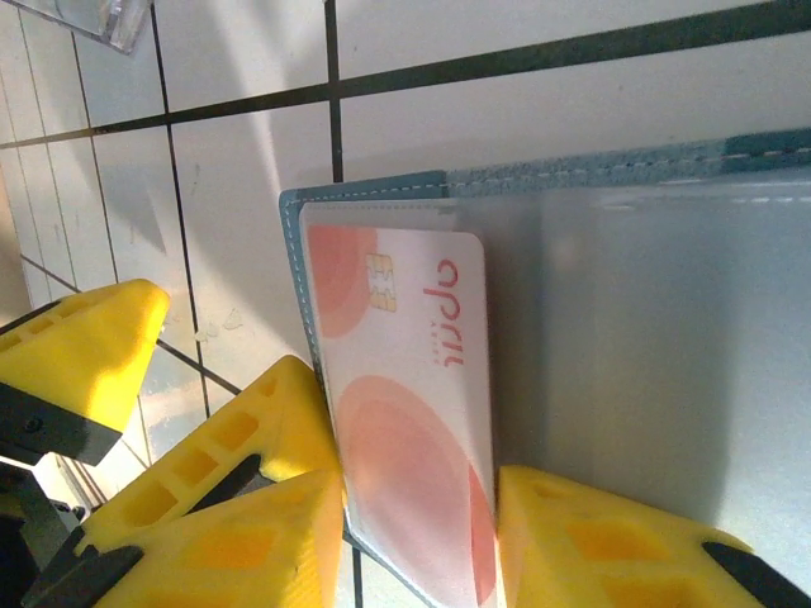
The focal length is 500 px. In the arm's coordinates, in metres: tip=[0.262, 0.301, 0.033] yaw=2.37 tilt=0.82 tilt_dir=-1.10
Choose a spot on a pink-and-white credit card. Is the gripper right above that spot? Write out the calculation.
Pink-and-white credit card: at (398, 294)
Spot straight below the gripper: (431, 484)
Error right in the image ~ -0.004 m
Error up in the image ~ 0.036 m
Image right, in the arm's axes = (cos(yaw), sin(yaw)) = (cos(2.37), sin(2.37)) = (-0.717, 0.697)
Image up, in the arm's axes = (-sin(yaw), cos(yaw)) = (-0.697, -0.717)
Move = error right * image right + error up * image up = -0.004 * (-0.717, 0.697) + 0.036 * (-0.697, -0.717) = (-0.022, -0.029) m
Target = tip + move = (0.262, 0.301) + (-0.022, -0.029) = (0.240, 0.272) m
Distance to move = sqrt((-0.022)**2 + (-0.029)**2) = 0.036 m
Lined up (within 0.02 m)? 0.036 >= 0.02, so no
